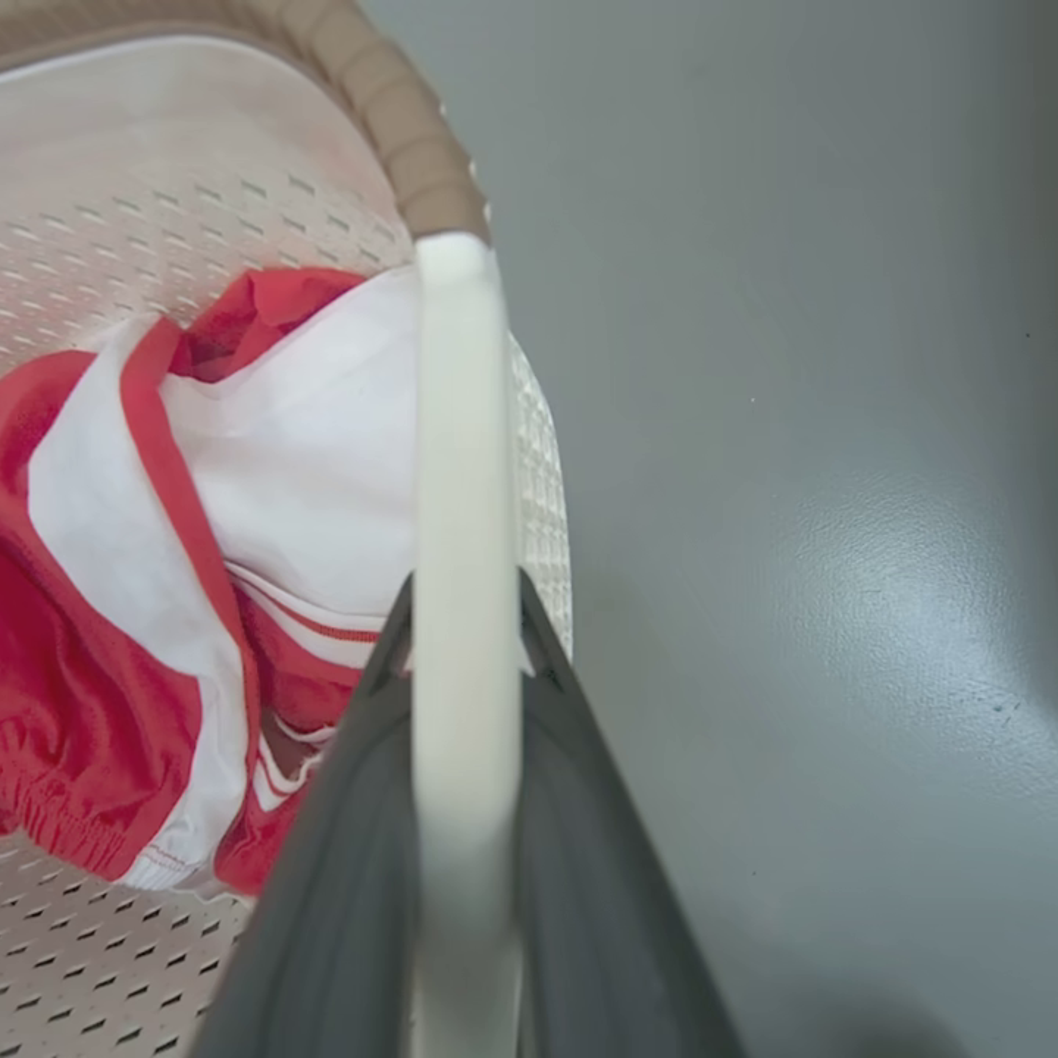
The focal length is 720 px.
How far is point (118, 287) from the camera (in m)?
0.19
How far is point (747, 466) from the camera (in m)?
0.20
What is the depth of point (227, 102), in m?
0.12
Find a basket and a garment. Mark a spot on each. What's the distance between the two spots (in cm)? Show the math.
Basket: at (12, 178), depth ≈ 15.0 cm
Garment: at (105, 567), depth ≈ 17.8 cm
Offset in the image plane ≈ 8.5 cm
Depth offset = 17.8 - 15.0 = 2.8 cm
Total distance = √(offset in the image plane² + depth offset²) = √(8.5² + 2.8²) = 8.9 cm
